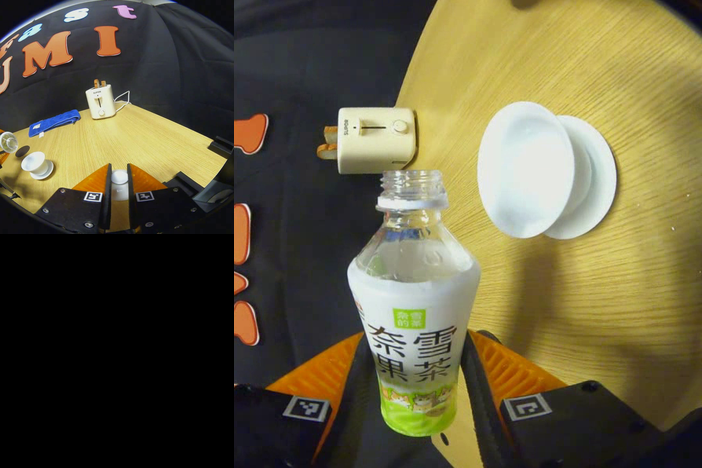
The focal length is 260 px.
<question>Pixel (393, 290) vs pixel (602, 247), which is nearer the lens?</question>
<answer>Pixel (393, 290).</answer>
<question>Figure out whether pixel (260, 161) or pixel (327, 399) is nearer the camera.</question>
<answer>Pixel (327, 399).</answer>
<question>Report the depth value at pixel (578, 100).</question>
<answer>Approx. 159 mm.</answer>
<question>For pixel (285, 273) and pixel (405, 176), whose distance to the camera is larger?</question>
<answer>Pixel (285, 273).</answer>
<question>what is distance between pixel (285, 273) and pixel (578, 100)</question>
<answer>Approx. 642 mm.</answer>
